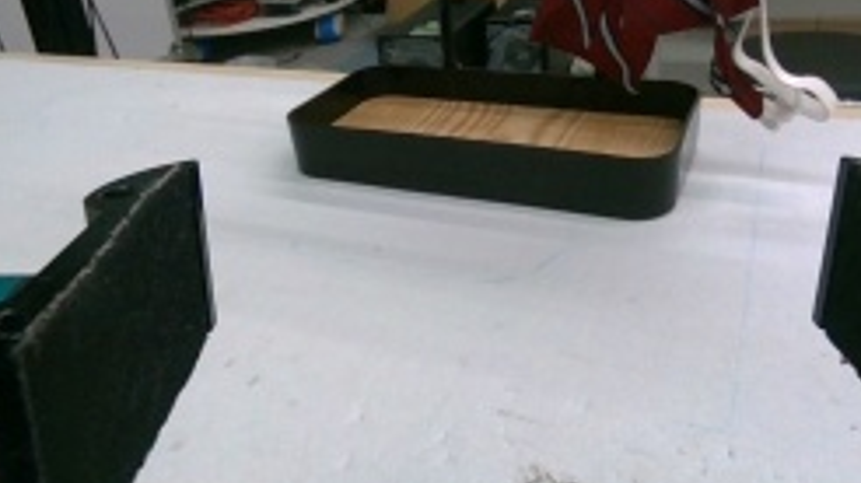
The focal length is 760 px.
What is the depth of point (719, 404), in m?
0.23
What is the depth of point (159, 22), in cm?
251.6
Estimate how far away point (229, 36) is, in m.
2.94
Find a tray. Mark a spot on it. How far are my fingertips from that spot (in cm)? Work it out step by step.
Where the fingertips would meet: pixel (493, 215), depth: about 11.2 cm
Tray: pixel (628, 131), depth: about 39.1 cm
Forward = object depth - fingertip depth = 39.1 - 11.2 = 27.9 cm
Right of the fingertips: about 9.1 cm
Down from the fingertips: about -2.7 cm
Total distance = sqrt(forward^2 + right^2 + down^2) = sqrt(27.9^2 + 9.1^2 + (-2.7)^2) = 29.5 cm
